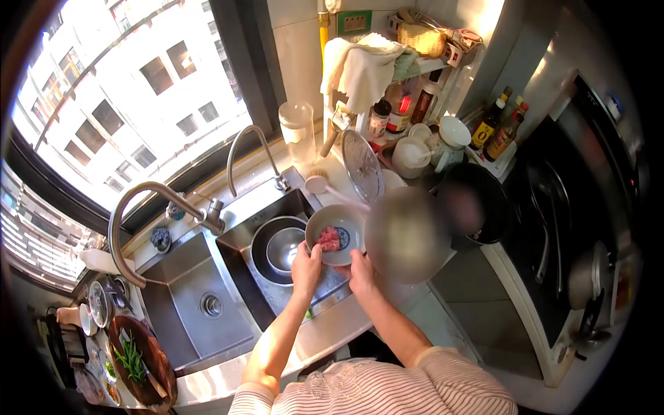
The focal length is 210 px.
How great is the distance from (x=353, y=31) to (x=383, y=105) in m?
0.235

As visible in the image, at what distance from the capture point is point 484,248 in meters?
0.527

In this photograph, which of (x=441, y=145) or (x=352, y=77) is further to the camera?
(x=441, y=145)

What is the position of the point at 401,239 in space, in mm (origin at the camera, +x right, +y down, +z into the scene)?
(194, 100, 512)

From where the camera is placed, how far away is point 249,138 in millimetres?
637

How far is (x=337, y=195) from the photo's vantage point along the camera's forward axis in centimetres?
59.9

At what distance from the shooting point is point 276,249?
687 millimetres

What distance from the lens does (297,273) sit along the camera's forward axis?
411 mm

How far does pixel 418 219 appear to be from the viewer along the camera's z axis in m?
0.534

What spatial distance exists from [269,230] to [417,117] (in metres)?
0.645

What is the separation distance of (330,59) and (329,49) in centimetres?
2.4

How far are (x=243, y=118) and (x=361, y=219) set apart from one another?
2.099 feet

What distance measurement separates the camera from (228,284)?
1.669 feet

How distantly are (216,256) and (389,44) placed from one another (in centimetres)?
69.1

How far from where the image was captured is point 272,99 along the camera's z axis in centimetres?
51.5

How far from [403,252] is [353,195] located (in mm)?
215

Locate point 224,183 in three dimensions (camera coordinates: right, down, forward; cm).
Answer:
(-31.4, -5.2, 61.2)

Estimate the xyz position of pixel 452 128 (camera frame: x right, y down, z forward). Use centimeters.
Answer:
(36.9, -20.9, 51.6)

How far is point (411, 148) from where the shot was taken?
1.944 ft
